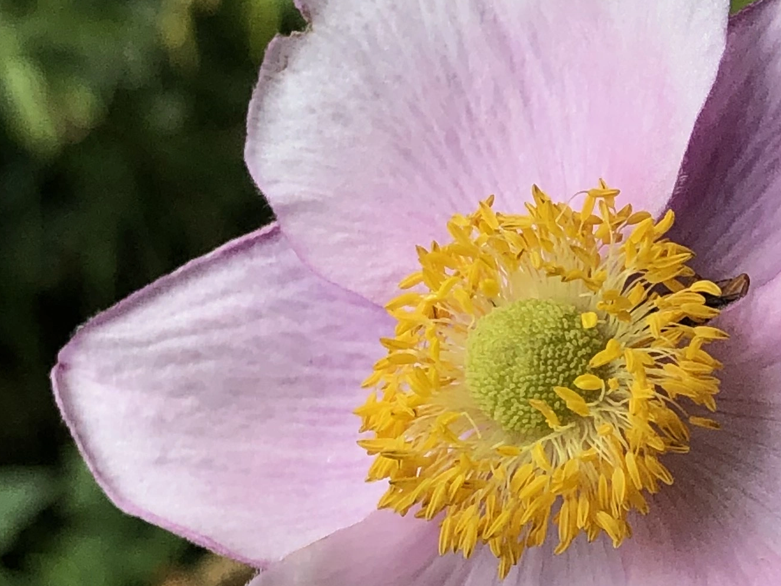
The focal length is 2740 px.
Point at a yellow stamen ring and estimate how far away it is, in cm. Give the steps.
Position in the image: (539, 372)
Opposite edges: (420, 515), (667, 215)
Span in the image = √((667 - 420)² + (515 - 215)²) = 389 px
Actual span ≈ 2.4 cm
Distance from the camera = focal length · actual span / span in the image = 2740 · 2.4 / 389 = 16.9 cm
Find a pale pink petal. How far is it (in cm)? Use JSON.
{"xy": [489, 36], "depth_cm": 17.0}
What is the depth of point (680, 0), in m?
0.161
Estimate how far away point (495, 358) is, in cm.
16.5
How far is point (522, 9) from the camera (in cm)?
16.9
